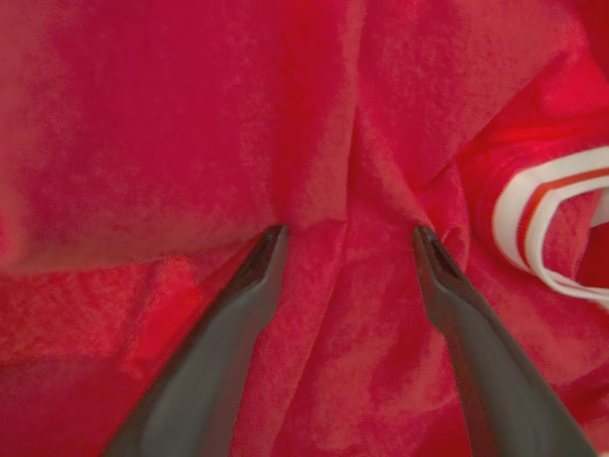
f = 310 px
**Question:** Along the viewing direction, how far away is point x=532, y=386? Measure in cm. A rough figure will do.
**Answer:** Maybe 5 cm.

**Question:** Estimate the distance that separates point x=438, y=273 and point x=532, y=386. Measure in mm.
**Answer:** It's about 33 mm.

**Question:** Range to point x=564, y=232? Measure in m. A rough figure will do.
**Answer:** 0.10 m, roughly.

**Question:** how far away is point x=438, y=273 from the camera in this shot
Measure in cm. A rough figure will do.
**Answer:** Approximately 8 cm.

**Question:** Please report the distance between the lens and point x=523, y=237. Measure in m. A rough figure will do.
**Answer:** Its depth is about 0.10 m.

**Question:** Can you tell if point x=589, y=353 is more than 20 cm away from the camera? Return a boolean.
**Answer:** False

